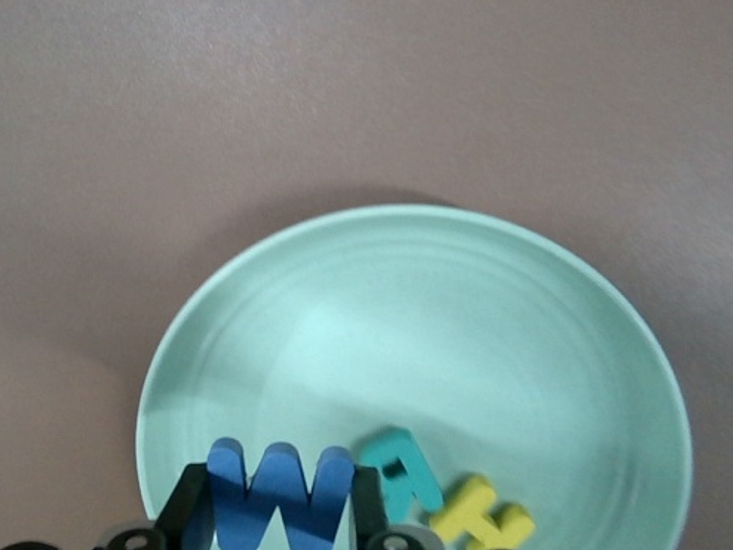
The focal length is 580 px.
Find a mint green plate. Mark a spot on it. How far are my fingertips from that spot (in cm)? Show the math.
Where the fingertips would meet: pixel (280, 515), depth ~ 16.4 cm
Mint green plate: pixel (448, 325), depth ~ 21.7 cm
Forward = object depth - fingertip depth = 21.7 - 16.4 = 5.3 cm
Right of the fingertips ~ 6.0 cm
Down from the fingertips ~ -5.2 cm
Total distance = sqrt(forward**2 + right**2 + down**2) = sqrt(5.3**2 + 6.0**2 + (-5.2)**2) = 9.5 cm
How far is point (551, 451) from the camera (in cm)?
22.4
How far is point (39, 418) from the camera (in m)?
0.254
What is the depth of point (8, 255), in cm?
23.7
